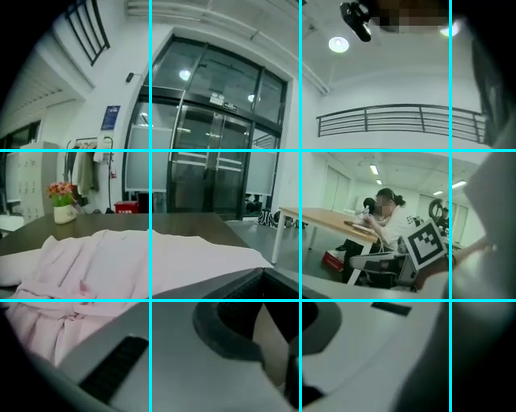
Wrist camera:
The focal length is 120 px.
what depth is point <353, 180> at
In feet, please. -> approximately 19.6 feet
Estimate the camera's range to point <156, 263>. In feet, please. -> approximately 0.7 feet
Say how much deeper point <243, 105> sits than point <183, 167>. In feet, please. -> approximately 1.2 feet
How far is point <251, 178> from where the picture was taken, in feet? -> approximately 10.1 feet
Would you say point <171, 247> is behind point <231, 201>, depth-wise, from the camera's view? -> no
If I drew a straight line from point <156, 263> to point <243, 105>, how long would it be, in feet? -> approximately 11.5 feet
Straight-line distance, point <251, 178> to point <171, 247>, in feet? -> approximately 9.5 feet
